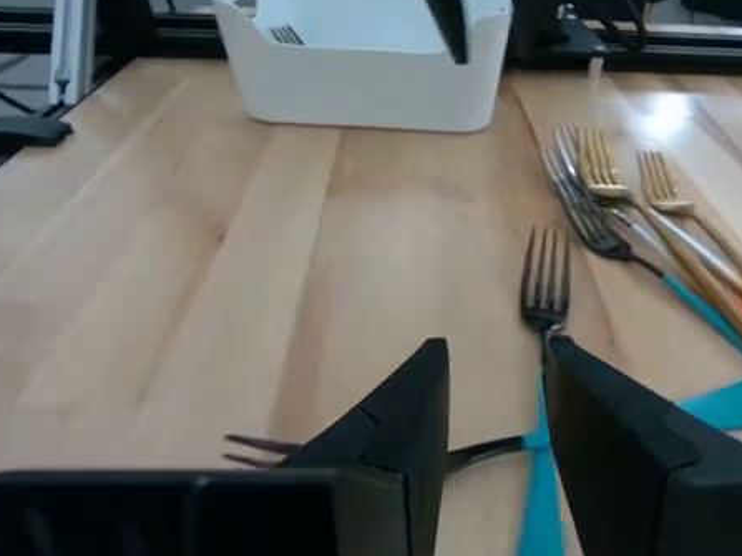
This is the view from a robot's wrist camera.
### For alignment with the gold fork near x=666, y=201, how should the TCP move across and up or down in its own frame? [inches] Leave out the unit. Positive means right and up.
[4.6, -0.8]

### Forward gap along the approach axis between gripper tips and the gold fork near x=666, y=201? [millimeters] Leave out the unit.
218

